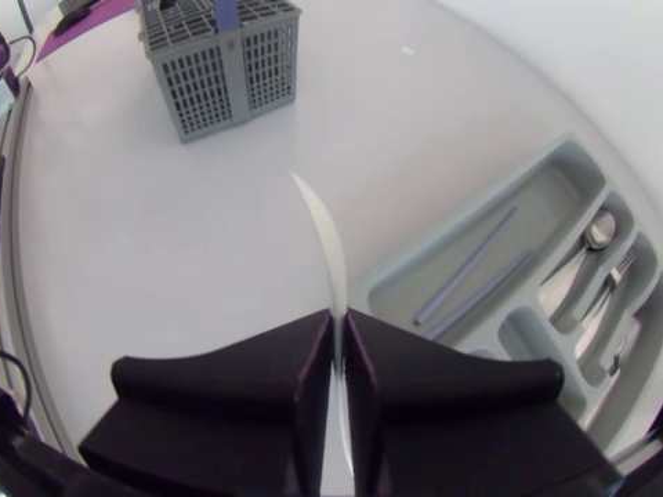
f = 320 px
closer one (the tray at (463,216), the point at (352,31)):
tray at (463,216)
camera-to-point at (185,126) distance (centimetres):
29
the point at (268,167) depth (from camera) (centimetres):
30
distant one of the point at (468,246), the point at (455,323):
point at (468,246)
